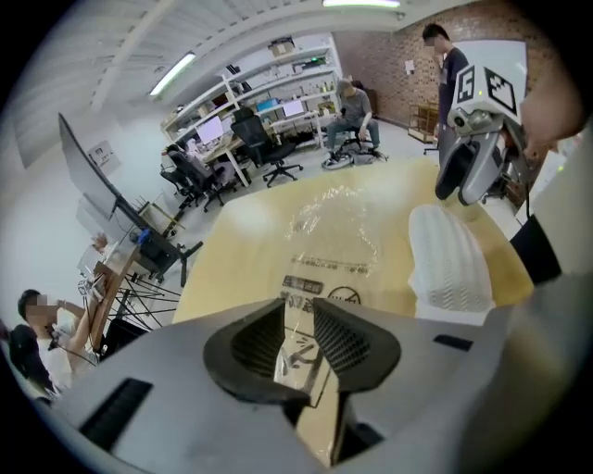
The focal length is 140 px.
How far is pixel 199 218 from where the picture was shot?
7.027 ft

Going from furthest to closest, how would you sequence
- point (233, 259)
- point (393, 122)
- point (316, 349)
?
point (393, 122) → point (233, 259) → point (316, 349)

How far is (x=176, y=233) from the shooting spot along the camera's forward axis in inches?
83.72

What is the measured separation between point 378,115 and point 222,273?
6.109 meters

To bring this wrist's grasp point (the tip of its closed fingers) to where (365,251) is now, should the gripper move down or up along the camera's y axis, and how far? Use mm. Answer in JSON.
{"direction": "up", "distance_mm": 26}

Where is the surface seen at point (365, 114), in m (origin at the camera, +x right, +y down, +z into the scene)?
(0.951, -1.665, 1.508)

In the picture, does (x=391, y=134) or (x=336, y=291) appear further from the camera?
(x=391, y=134)

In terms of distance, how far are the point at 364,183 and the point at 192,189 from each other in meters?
2.731

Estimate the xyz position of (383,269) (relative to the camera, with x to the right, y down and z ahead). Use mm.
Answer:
(109, 48, 160)

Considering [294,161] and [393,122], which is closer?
[294,161]

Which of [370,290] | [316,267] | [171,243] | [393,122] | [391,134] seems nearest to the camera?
[370,290]

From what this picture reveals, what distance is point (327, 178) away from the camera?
33.5cm

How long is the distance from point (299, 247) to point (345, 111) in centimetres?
228.4

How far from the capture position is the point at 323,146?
7.861 feet

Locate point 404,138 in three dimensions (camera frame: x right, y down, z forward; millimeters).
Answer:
(2282, -2017, 2229)

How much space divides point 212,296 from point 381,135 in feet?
12.558

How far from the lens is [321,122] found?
7.627ft

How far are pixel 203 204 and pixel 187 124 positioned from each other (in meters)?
2.432

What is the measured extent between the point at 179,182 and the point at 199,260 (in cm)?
286.4

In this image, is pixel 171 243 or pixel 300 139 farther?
pixel 300 139

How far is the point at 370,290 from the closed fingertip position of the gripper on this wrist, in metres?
0.090

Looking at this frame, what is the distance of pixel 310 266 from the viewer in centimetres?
19.6

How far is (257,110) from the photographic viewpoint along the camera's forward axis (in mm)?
2241

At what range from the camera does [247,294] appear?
0.191 m

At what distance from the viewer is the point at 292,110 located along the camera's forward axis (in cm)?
198.1

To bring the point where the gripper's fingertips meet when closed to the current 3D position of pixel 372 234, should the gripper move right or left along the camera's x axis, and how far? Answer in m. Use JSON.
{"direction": "right", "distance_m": 0.106}

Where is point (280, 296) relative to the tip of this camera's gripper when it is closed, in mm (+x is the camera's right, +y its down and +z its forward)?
(-32, 34, 68)
